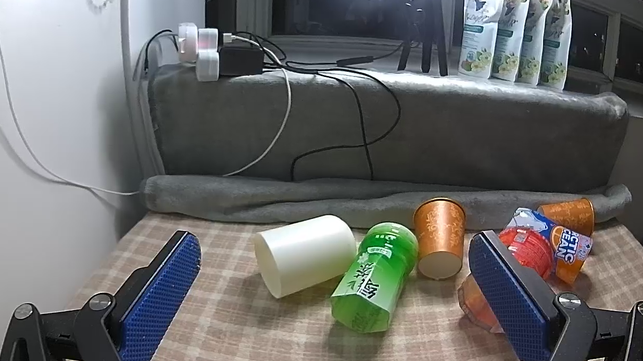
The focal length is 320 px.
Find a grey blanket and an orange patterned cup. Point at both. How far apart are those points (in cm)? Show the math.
Grey blanket: pixel (363, 204), depth ~ 42.7 cm
Orange patterned cup: pixel (441, 218), depth ~ 35.9 cm
Offset across the image ~ 8.8 cm
Depth offset = 42.7 - 35.9 = 6.8 cm
Total distance = sqrt(offset across the image**2 + depth offset**2) = sqrt(8.8**2 + 6.8**2) = 11.1 cm
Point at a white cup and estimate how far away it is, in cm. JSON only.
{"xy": [299, 255], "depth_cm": 29.7}
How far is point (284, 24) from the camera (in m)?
1.147
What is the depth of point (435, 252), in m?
0.322
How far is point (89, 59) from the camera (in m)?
0.338
